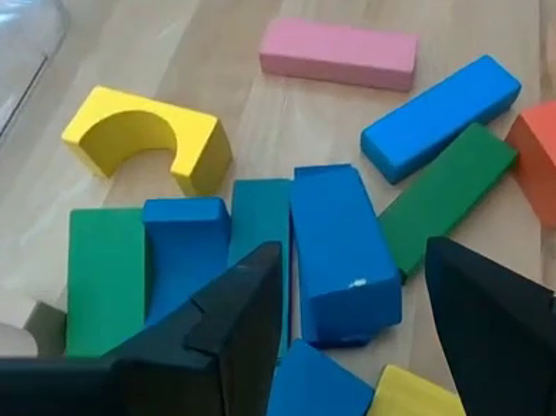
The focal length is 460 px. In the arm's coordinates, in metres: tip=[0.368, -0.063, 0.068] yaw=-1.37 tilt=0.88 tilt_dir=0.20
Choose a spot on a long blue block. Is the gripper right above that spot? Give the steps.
Long blue block: at (341, 254)
Where the gripper would land: (341, 316)
Gap right in the picture ≈ 0.001 m
Gap up in the picture ≈ 0.019 m
Picture right, in the arm's axes = (cos(yaw), sin(yaw)) = (cos(-1.37), sin(-1.37)) = (0.199, -0.980)
Picture up, in the arm's axes = (-sin(yaw), cos(yaw)) = (0.980, 0.199)
Move = gap right * picture right + gap up * picture up = 0.001 * (0.199, -0.980) + 0.019 * (0.980, 0.199) = (0.019, 0.003) m
New position = tip + move = (0.368, -0.063) + (0.019, 0.003) = (0.387, -0.060) m
Distance to move = sqrt(0.019^2 + 0.003^2) = 0.019 m
Lined up (within 0.02 m)? 0.019 < 0.02, so yes
